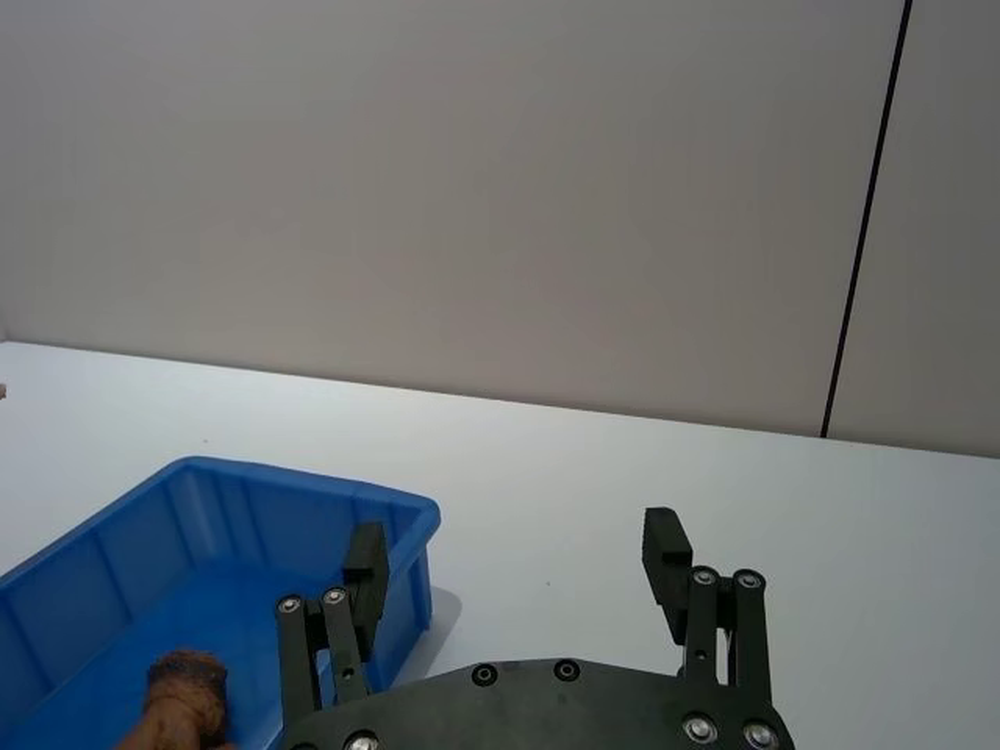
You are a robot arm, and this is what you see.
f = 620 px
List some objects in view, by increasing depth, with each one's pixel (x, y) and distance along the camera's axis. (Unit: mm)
1. brown object: [185, 708], 259 mm
2. blue plastic bin: [202, 553], 385 mm

